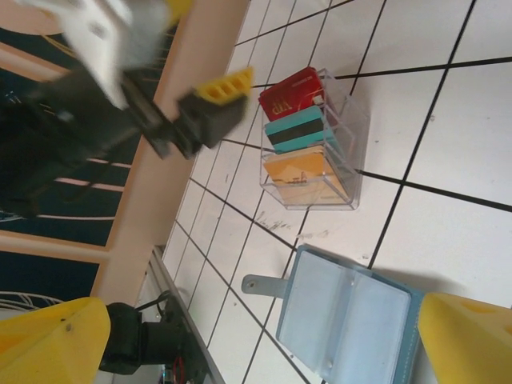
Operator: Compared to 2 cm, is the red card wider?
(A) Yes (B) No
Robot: (A)
